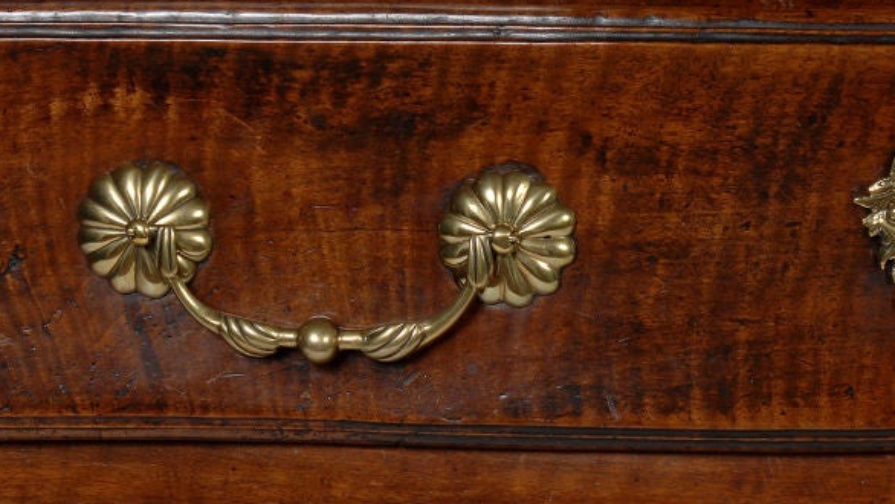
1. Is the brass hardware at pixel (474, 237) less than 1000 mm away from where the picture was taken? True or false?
True.
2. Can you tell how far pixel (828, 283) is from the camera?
About 818 mm.
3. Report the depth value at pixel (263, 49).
About 786 mm.
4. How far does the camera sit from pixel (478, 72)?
About 787 mm.
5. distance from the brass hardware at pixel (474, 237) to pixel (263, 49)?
About 100 mm.
